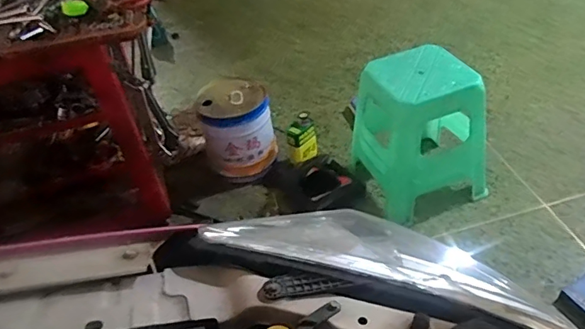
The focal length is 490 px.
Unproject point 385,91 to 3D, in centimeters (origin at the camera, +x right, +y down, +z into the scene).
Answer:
(27.6, -21.8, 145.6)

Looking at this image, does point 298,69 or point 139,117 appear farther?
point 298,69

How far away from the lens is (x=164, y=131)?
1525 mm

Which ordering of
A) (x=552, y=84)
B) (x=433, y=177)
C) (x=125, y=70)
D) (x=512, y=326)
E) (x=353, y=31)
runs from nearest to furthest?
(x=512, y=326) → (x=125, y=70) → (x=433, y=177) → (x=552, y=84) → (x=353, y=31)

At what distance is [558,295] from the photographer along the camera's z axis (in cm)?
132.6

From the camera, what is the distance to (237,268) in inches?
26.20

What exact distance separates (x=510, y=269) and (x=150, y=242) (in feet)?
3.784

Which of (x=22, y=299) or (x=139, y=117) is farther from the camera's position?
(x=139, y=117)

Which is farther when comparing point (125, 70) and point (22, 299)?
point (125, 70)

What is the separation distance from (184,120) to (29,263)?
4.735 ft

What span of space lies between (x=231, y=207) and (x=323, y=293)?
1.153 metres

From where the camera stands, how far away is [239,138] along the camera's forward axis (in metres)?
1.744

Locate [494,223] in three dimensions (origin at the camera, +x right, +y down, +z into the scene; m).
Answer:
(0.658, 0.191, 1.585)

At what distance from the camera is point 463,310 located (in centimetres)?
62.6

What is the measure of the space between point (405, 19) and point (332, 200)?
4.378ft

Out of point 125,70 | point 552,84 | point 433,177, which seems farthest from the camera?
point 552,84

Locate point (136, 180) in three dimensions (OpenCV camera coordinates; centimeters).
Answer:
(-51.4, 5.2, 161.6)

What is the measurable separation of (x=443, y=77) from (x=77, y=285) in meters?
1.182

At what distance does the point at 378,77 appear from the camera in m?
1.508

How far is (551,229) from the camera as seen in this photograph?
1545 millimetres

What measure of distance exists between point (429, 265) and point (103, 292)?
0.445 meters

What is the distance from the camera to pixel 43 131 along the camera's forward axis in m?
1.459

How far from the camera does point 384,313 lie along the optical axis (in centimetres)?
61.0
